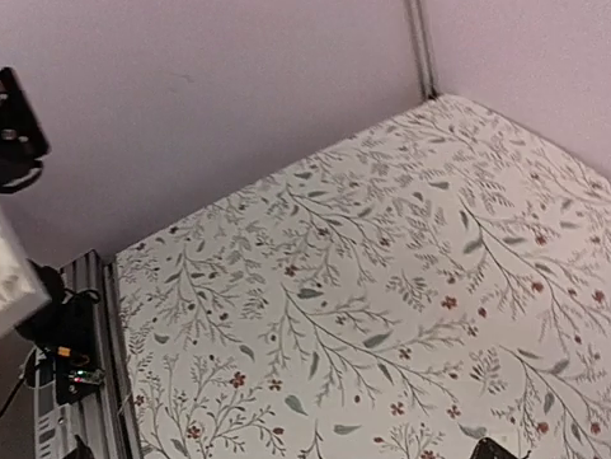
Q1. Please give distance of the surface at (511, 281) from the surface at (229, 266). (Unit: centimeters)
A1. 37.1 centimeters

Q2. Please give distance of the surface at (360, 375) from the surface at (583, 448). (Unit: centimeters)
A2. 23.5 centimeters

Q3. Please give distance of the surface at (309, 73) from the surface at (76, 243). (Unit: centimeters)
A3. 52.1 centimeters

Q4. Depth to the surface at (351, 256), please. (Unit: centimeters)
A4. 55.1 centimeters

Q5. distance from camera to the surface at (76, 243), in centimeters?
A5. 71.3 centimeters

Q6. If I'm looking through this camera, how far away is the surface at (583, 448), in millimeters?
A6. 298 millimeters

